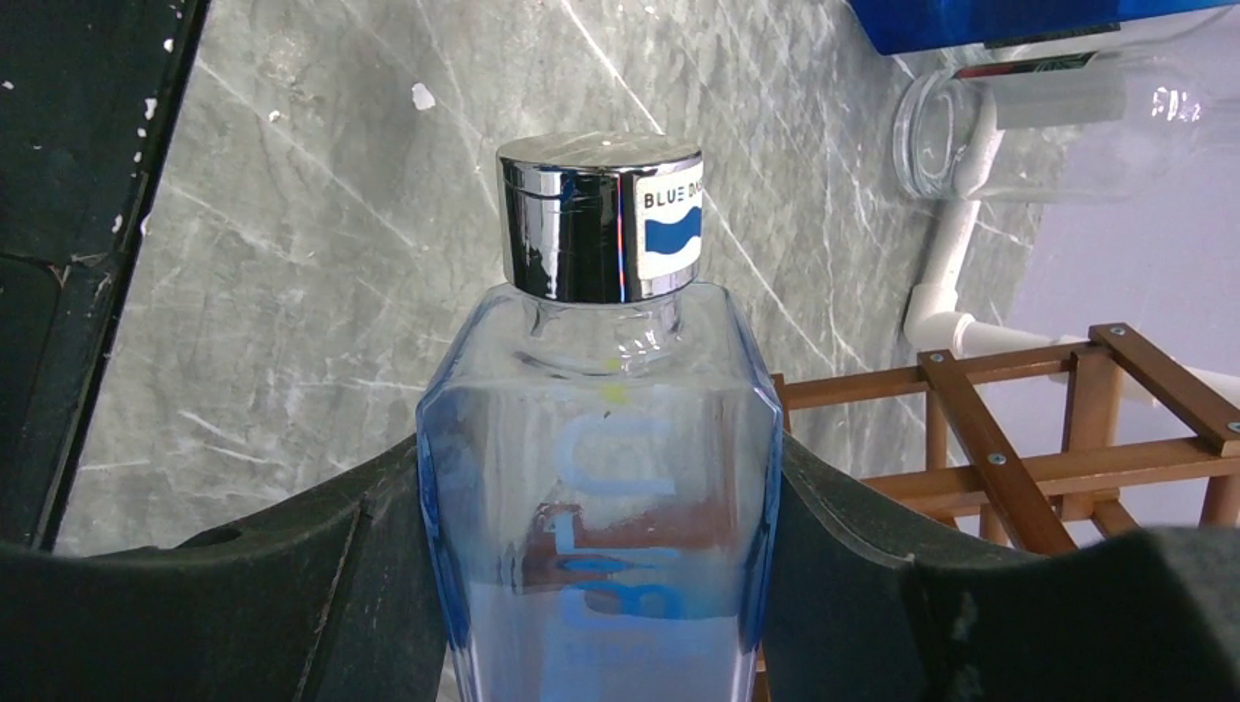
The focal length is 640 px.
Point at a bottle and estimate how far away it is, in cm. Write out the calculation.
Position in the image: (600, 416)
Endpoints: (417, 417), (781, 417)
Apparent span = 781 − 417 = 364 px
Physical span ≈ 6.0 cm
Depth = focal length × physical span / apparent span = 640 × 6.0 / 364 = 10.5 cm
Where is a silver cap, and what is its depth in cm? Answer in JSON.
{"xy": [600, 190], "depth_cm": 9.2}
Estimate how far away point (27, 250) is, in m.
0.188
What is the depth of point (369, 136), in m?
0.242
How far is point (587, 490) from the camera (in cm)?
10.1
